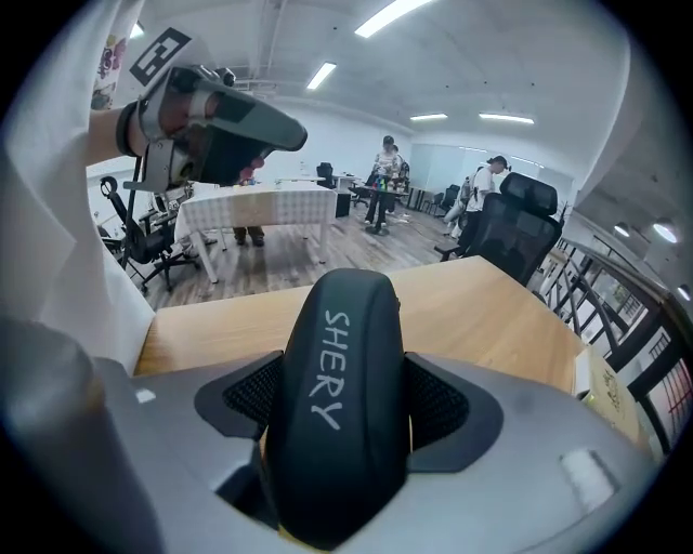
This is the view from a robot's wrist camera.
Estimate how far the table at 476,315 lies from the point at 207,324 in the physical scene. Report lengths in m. 0.41 m
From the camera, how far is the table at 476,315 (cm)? 23 cm
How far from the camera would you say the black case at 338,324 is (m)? 0.08 m
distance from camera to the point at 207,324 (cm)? 17 cm
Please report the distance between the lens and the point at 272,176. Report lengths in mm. 4047 mm
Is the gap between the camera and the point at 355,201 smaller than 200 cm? No
